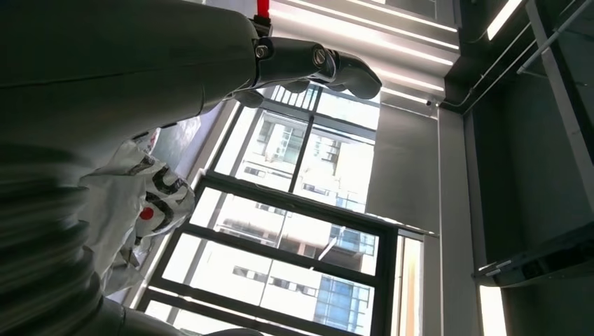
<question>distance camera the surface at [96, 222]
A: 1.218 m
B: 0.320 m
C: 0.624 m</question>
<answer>B</answer>
